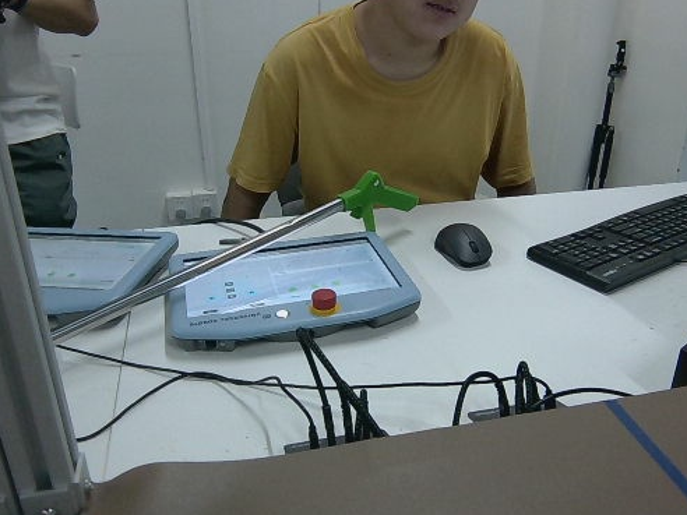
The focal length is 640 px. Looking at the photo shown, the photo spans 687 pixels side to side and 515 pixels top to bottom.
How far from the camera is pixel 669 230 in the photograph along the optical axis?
0.963 meters

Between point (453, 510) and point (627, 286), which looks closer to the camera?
point (453, 510)

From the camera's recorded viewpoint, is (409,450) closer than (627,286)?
Yes

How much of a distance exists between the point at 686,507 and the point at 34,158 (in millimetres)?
1267

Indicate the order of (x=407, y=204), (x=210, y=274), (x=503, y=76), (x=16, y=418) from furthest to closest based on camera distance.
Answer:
(x=503, y=76) > (x=407, y=204) > (x=210, y=274) > (x=16, y=418)

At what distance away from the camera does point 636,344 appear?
2.361 ft

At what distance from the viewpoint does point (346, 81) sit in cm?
104.8

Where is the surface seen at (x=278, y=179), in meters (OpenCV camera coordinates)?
(-0.116, -0.140, 1.158)

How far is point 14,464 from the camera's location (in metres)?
0.368

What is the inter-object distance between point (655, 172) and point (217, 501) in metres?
1.909

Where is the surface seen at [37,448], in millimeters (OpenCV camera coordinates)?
(-173, 108, 370)

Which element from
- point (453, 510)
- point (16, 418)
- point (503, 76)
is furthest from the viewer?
point (503, 76)

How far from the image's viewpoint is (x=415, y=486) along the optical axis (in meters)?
0.402

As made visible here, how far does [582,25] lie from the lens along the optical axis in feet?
6.604

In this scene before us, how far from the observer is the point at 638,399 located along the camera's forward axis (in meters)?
0.472

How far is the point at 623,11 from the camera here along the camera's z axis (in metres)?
1.990

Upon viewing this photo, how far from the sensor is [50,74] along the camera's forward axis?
1361 millimetres

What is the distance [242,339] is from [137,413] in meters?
0.135

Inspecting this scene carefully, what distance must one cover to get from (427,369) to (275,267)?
26.8 cm

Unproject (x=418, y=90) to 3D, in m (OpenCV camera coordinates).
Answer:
(0.123, -0.277, 1.060)

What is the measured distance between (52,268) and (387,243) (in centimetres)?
46.5

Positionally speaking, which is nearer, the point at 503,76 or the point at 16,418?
the point at 16,418

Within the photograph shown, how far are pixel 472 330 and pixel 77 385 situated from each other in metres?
0.433
